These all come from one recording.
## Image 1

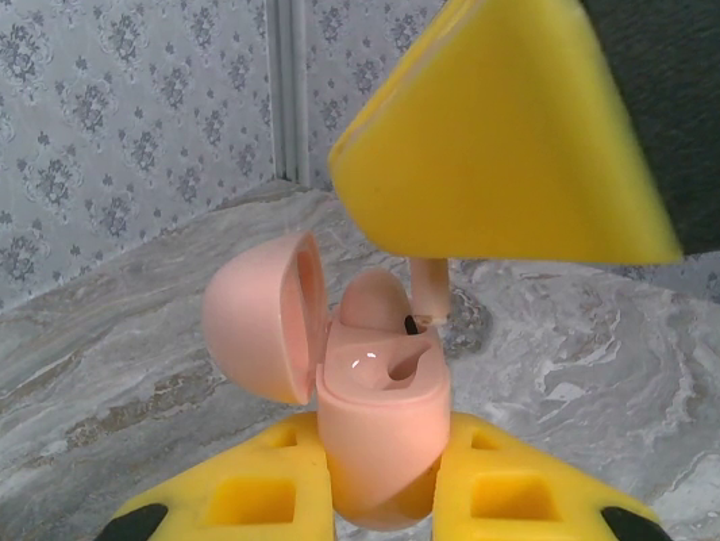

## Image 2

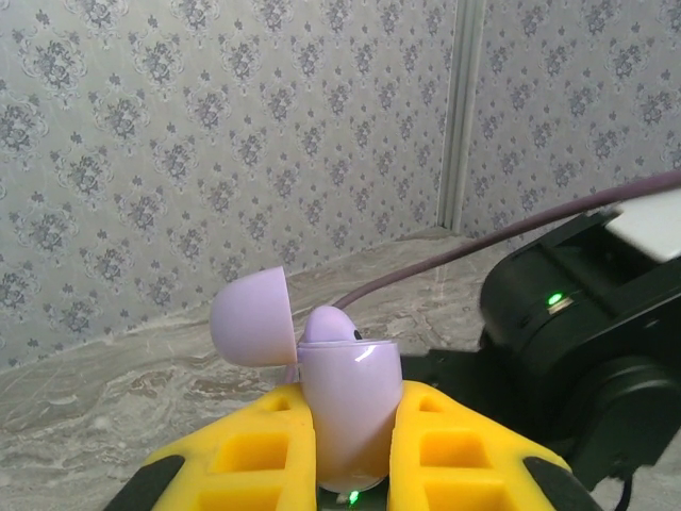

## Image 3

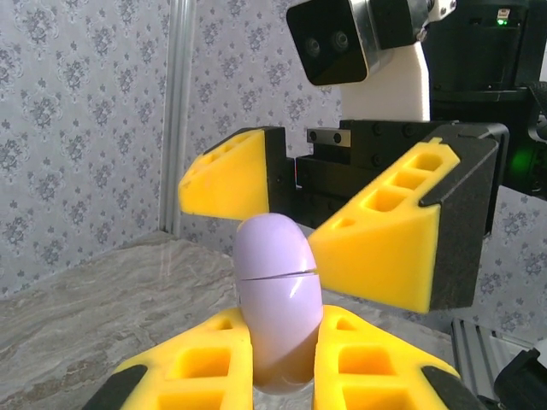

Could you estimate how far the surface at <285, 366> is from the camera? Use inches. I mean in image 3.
~3 in
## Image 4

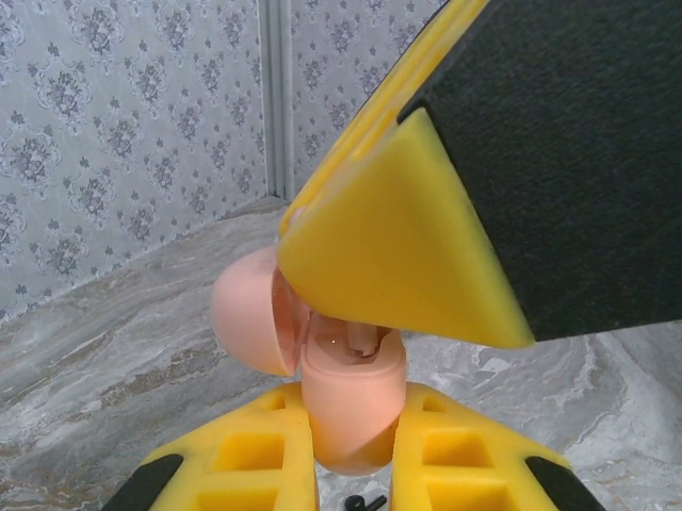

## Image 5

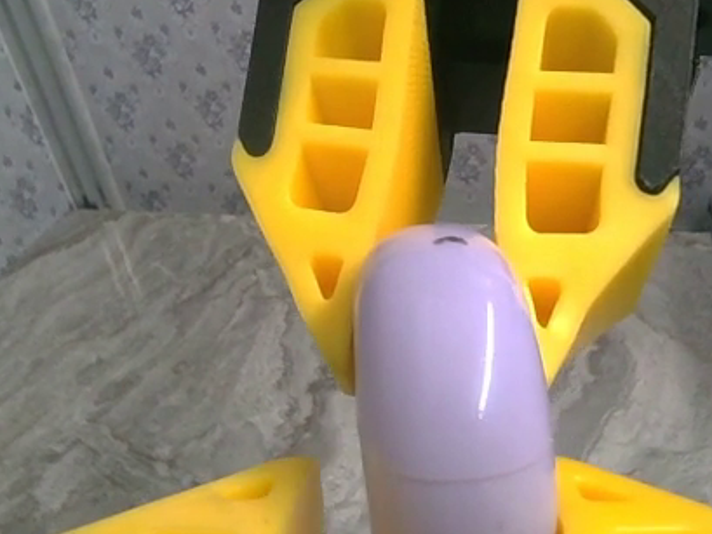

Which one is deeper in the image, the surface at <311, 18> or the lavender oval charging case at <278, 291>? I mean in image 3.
the surface at <311, 18>
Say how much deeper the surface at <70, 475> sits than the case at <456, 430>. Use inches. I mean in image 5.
~17 in
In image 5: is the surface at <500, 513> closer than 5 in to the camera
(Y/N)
Y
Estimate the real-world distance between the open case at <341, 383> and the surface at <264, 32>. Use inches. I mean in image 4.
~31 in
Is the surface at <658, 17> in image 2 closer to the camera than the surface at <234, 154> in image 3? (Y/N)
N
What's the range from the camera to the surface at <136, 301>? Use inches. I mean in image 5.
~26 in
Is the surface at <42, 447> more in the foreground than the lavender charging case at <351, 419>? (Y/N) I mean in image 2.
N
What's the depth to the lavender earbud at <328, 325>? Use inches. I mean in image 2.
~3 in
